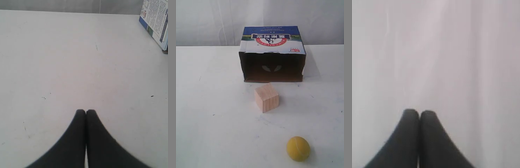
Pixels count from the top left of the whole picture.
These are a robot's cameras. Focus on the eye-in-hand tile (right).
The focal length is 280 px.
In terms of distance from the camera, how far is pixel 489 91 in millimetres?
751

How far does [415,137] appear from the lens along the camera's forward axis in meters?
0.10

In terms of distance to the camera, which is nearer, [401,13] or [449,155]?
[449,155]

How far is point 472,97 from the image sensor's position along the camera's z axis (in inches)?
28.97

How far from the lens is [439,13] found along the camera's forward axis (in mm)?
698

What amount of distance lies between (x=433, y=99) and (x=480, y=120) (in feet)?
0.45

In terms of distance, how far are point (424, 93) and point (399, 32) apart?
16.0cm

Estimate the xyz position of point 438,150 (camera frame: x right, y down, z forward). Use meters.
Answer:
(0.001, 0.020, 0.088)

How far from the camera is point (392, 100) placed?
671 millimetres

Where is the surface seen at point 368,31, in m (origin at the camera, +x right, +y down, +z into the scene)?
(-0.158, -0.121, 0.645)

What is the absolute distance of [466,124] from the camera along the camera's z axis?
28.89 inches

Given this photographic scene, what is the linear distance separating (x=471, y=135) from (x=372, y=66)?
0.991 ft

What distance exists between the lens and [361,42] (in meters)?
0.64

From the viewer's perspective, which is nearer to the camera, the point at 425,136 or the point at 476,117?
the point at 425,136

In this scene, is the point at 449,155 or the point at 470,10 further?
the point at 470,10

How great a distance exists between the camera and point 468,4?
0.72 metres

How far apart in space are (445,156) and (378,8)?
2.016 ft

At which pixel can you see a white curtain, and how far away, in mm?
(380, 16), 651 mm
